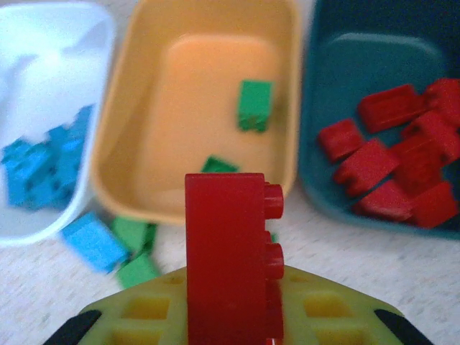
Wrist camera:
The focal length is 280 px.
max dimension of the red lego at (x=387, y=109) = 6 cm
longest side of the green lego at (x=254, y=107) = 5 cm
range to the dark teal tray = 31 cm
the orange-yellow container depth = 33 cm
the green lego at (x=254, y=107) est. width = 3 cm
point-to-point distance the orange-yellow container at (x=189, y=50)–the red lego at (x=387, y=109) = 23 cm
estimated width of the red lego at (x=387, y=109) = 4 cm
